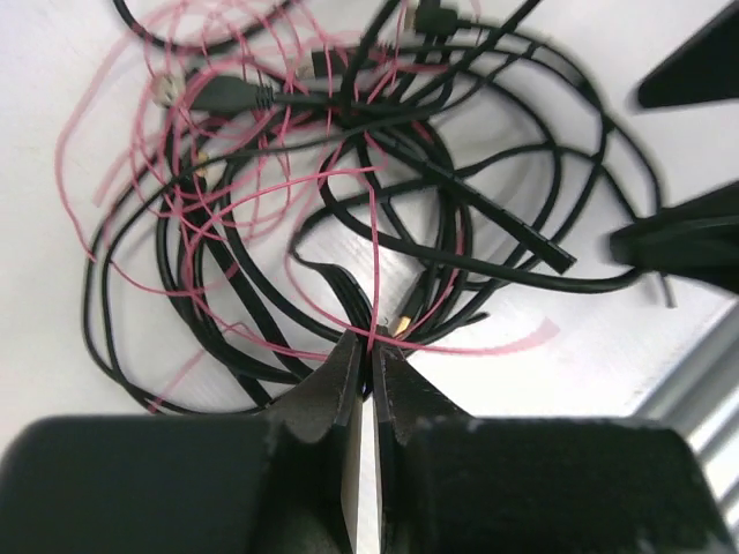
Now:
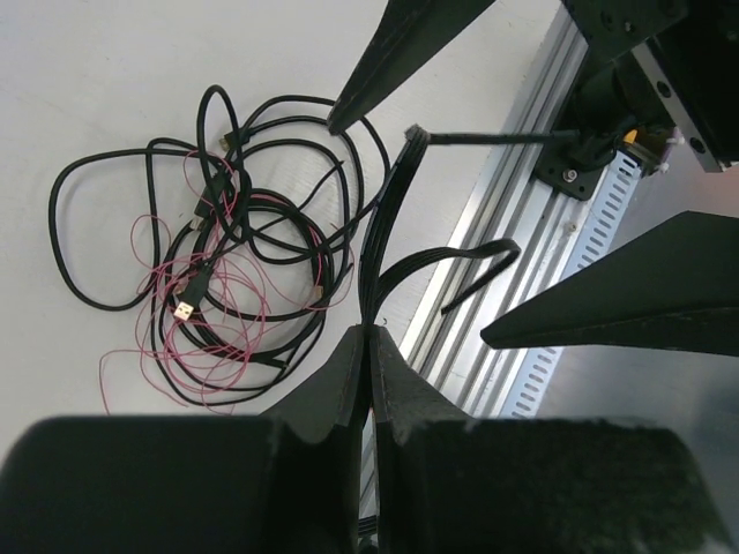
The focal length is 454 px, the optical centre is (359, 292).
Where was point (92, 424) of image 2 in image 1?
on the gripper
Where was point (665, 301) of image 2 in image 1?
moved
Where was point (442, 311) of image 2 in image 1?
hidden
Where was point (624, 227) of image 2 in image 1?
out of view
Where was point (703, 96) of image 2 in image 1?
moved
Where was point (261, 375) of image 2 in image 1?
hidden
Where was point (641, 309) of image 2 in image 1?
moved
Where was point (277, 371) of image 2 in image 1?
hidden
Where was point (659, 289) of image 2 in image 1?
moved
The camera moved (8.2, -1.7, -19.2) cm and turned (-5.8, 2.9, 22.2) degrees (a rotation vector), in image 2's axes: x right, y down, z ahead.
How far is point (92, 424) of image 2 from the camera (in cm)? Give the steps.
In image 1: it moves with the camera, so can't triangulate
Depth by eye ≈ 3.4 cm
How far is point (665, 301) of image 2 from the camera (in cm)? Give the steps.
In image 1: it moved, so can't triangulate
Depth by eye ≈ 12.6 cm
